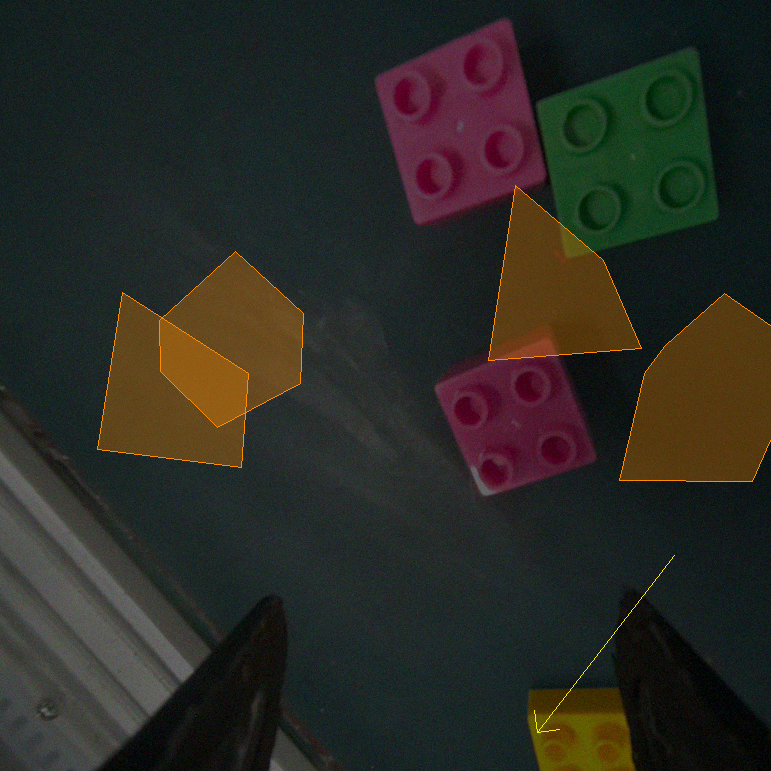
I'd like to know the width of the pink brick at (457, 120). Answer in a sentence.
My estimate is 3.2 cm.
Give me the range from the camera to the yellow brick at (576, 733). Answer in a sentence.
Its depth is about 14.5 cm.
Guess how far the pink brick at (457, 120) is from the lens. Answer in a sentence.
Its depth is about 10.3 cm.
